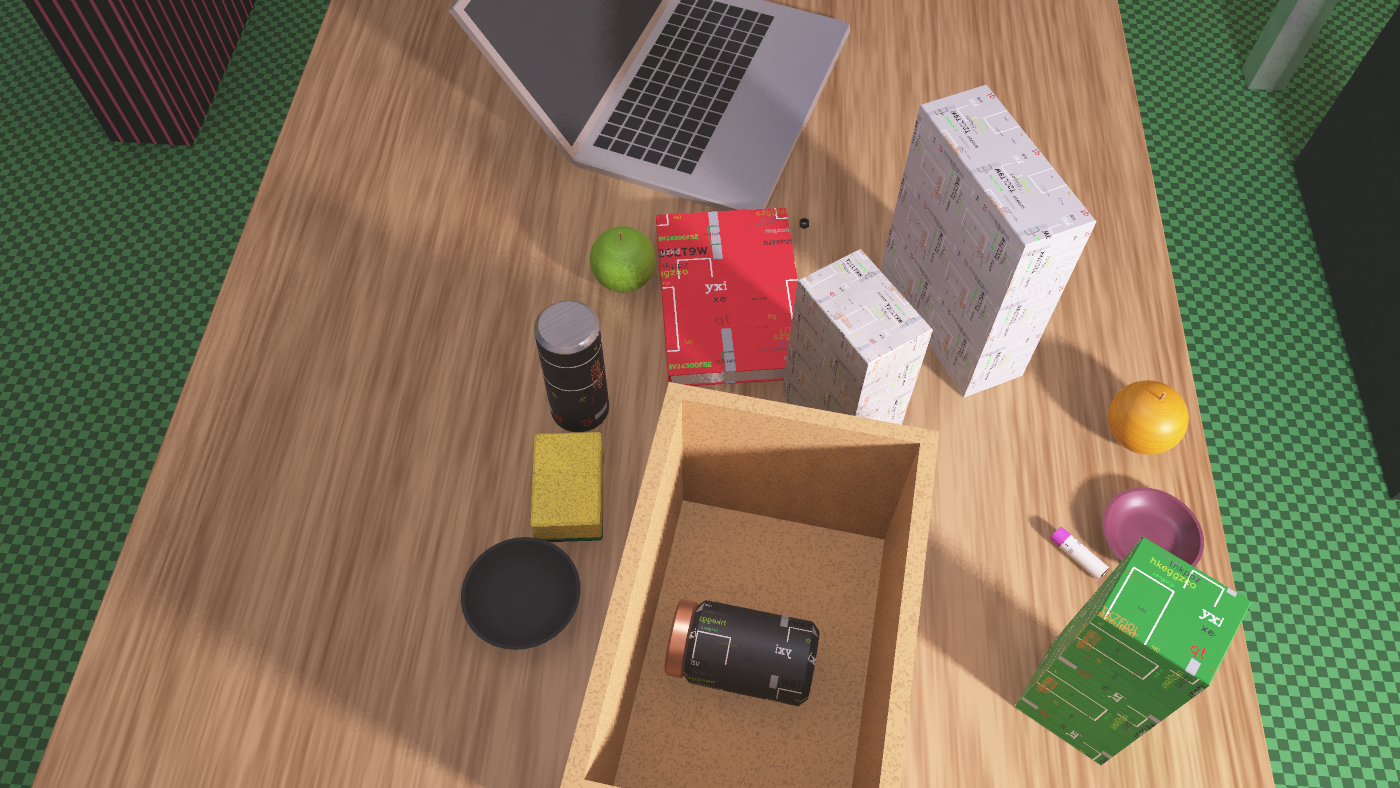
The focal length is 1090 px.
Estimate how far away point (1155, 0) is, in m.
2.54
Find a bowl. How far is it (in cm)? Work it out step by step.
Location: (520, 593)
Endpoints: (461, 593), (579, 593)
Size in the image = 579 - 461 = 118 px
Real size ≈ 9.5 cm
Depth = focal length × real size / size in the image = 1090 × 9.5 / 118 = 87.8 cm
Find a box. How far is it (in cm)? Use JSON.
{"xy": [1133, 652], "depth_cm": 68.1}
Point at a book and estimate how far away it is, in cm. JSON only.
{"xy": [726, 295], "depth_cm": 103.3}
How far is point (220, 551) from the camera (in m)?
0.91
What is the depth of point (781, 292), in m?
1.04
